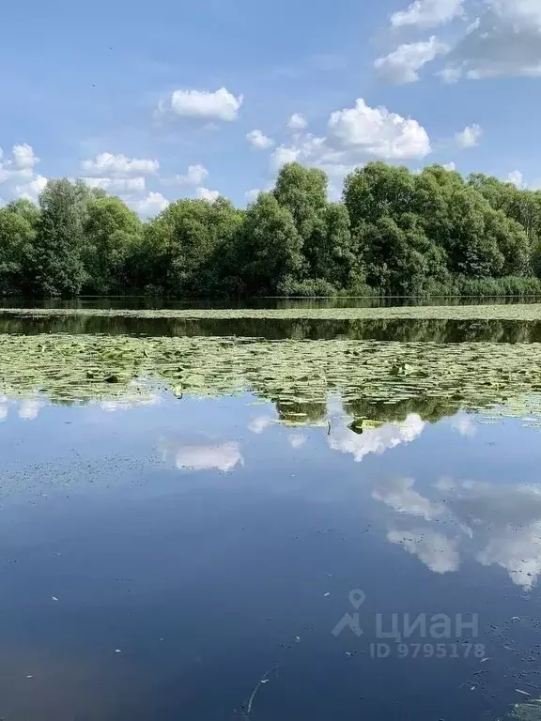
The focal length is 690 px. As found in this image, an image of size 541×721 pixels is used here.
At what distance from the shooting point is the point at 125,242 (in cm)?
6788

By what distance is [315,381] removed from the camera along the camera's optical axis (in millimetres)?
11742

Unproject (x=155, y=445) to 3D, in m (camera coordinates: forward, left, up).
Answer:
(7.94, 1.32, -0.98)

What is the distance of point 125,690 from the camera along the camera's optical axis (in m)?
3.43

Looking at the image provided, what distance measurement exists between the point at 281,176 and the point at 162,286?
15154mm

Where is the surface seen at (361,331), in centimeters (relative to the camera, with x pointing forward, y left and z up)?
(2169, -285, 90)

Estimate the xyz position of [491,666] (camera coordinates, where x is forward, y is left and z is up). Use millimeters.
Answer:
(3598, -1153, -1593)

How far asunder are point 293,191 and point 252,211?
3719mm

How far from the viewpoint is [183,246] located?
200ft

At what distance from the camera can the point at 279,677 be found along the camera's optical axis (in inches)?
138

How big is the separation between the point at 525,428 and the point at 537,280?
54.6 meters

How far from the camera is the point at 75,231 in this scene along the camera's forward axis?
61.3 meters

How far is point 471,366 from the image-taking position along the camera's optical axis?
13352 millimetres

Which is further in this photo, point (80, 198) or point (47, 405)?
point (80, 198)

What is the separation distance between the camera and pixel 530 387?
11.1 m

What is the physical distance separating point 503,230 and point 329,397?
5570 cm

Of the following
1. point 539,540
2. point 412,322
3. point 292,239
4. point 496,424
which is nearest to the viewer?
point 539,540

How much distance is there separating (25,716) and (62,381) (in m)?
9.21

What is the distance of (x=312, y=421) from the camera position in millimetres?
8969

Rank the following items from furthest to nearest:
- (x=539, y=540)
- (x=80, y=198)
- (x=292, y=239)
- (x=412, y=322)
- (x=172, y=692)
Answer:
1. (x=80, y=198)
2. (x=292, y=239)
3. (x=412, y=322)
4. (x=539, y=540)
5. (x=172, y=692)

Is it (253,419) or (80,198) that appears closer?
(253,419)

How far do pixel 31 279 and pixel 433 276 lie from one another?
36.4 m

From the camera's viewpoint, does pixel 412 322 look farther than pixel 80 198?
No
